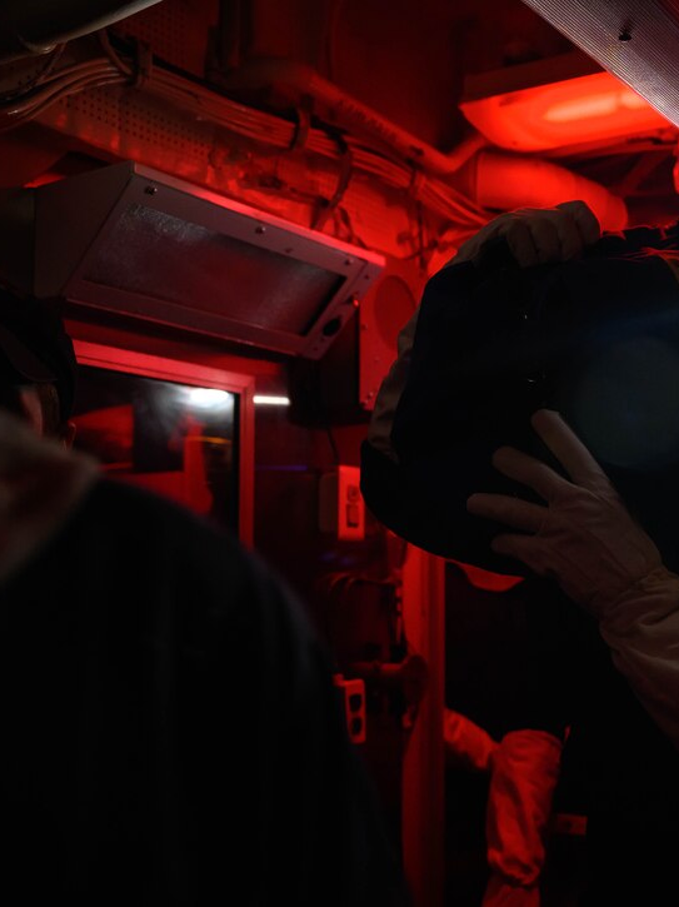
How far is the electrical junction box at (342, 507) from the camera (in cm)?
317.2
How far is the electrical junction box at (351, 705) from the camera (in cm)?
313.9
